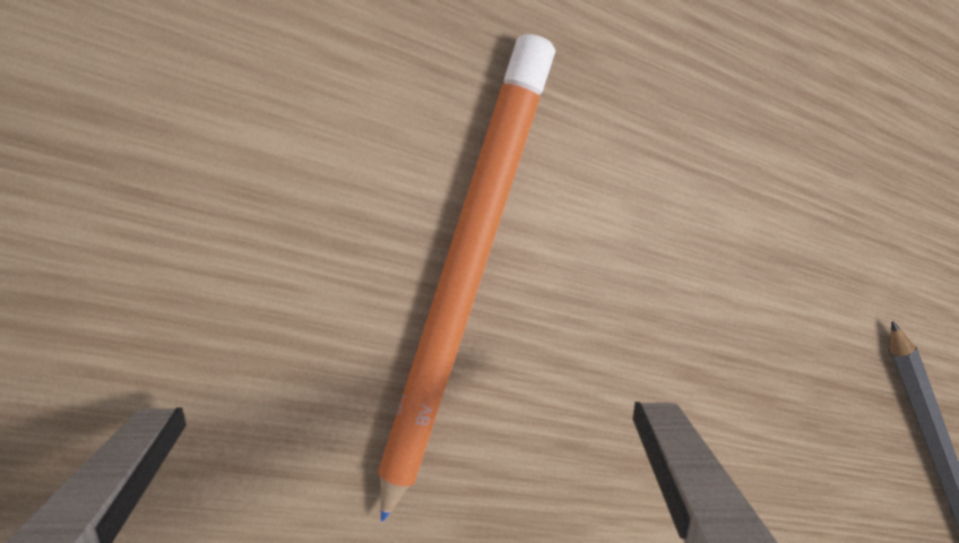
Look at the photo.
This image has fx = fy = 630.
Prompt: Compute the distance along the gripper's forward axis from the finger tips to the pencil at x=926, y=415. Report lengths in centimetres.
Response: 5.9

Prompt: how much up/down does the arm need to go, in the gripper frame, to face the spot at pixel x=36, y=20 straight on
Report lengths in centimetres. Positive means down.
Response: -6.8

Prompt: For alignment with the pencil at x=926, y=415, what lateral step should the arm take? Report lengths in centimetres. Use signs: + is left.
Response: -15.5

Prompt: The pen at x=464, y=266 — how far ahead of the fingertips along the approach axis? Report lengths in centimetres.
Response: 2.4

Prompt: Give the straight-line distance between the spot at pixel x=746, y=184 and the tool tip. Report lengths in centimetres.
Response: 10.7

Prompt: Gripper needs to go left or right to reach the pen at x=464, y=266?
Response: right

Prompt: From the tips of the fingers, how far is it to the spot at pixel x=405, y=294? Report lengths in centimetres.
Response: 2.9

